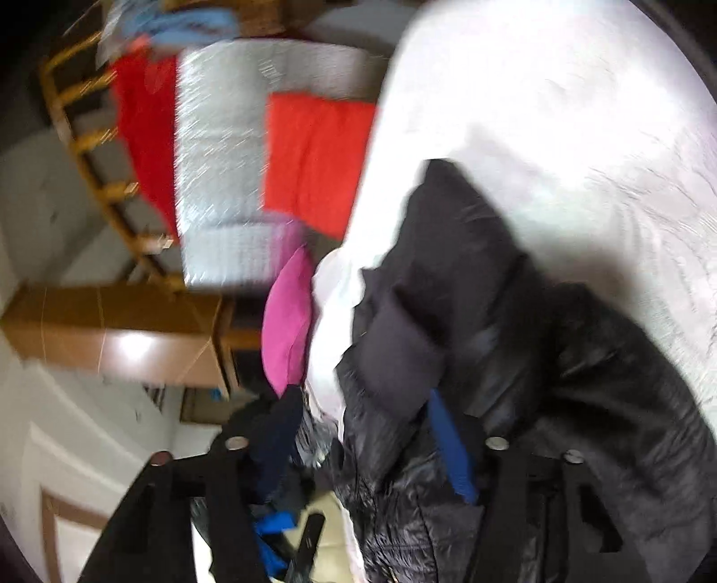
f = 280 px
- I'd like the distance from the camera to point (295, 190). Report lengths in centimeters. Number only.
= 74.5
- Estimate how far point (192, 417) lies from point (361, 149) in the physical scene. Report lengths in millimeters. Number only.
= 5111
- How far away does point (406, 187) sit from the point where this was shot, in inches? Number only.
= 13.2
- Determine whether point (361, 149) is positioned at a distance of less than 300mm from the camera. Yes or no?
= No
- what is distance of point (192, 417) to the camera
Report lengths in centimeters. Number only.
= 400.1
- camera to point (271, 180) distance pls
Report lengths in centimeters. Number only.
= 76.7
